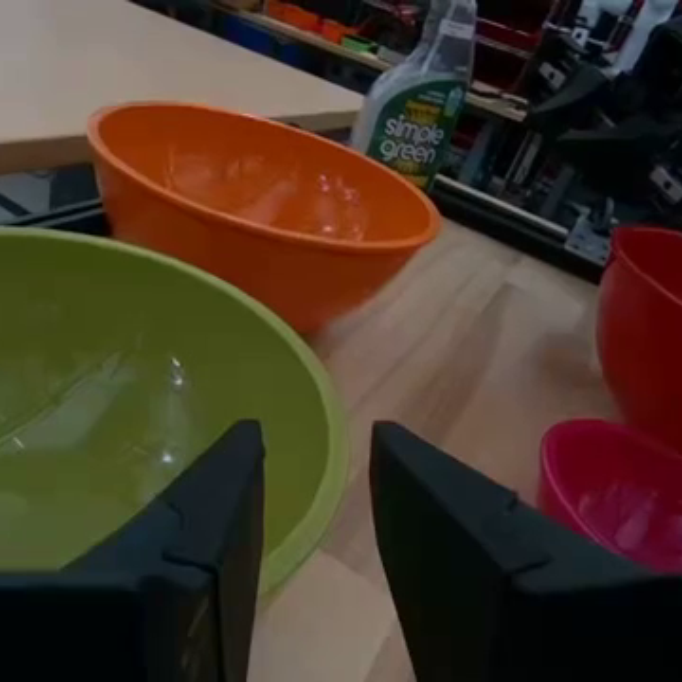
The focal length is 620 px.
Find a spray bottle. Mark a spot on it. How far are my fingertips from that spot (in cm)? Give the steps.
Where the fingertips would meet: pixel (331, 454), depth ≈ 11.0 cm
Spray bottle: pixel (417, 93), depth ≈ 59.8 cm
Forward = object depth − fingertip depth = 59.8 − 11.0 = 48.8 cm
Right of the fingertips ≈ 13.0 cm
Down from the fingertips ≈ -26.8 cm
Total distance = √(forward² + right² + down²) = √(48.8² + 13.0² + (-26.8)²) = 57.2 cm
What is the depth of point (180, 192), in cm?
43.8
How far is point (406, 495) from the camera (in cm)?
8.6
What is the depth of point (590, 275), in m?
0.67
